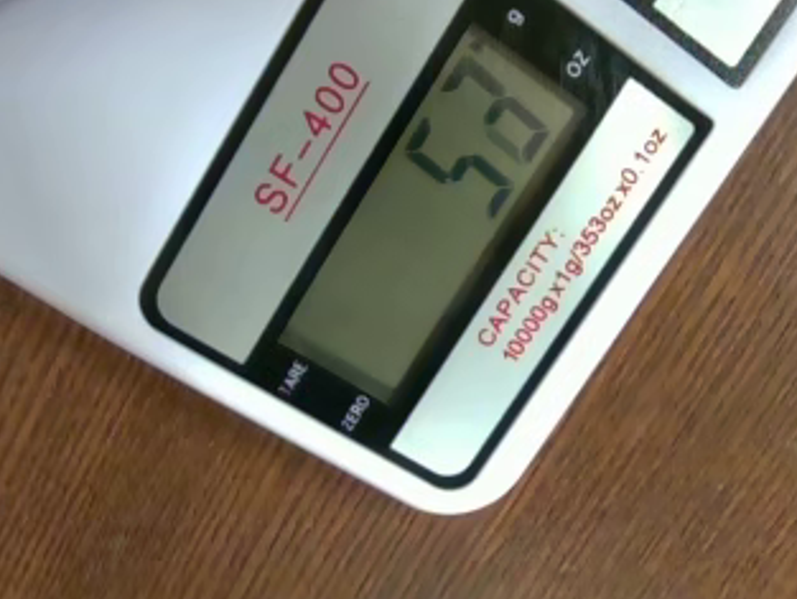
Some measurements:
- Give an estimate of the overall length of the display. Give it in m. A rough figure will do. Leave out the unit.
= 0.05
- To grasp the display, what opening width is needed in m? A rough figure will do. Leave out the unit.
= 0.02
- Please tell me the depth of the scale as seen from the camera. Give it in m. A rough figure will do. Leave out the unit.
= 0.11
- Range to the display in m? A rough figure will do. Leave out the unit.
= 0.12
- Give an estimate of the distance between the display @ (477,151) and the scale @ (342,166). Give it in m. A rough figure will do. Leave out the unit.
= 0.02
